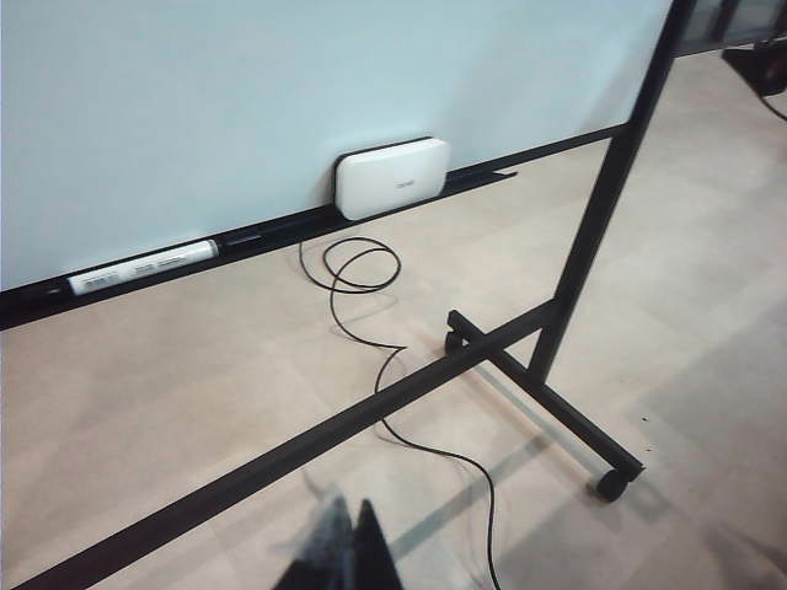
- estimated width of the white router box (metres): 0.059
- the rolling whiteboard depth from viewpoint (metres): 0.387
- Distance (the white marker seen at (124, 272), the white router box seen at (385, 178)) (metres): 0.238
